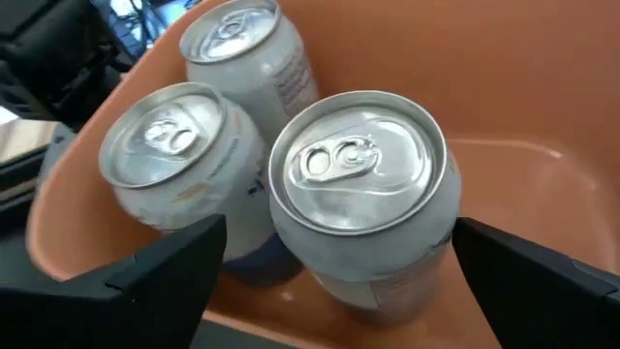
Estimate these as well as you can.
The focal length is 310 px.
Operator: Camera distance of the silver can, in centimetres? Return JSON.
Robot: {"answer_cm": 9.6}
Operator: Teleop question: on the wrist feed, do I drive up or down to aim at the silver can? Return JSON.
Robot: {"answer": "up"}
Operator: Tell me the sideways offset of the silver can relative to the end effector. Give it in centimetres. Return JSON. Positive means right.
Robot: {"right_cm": 0.5}
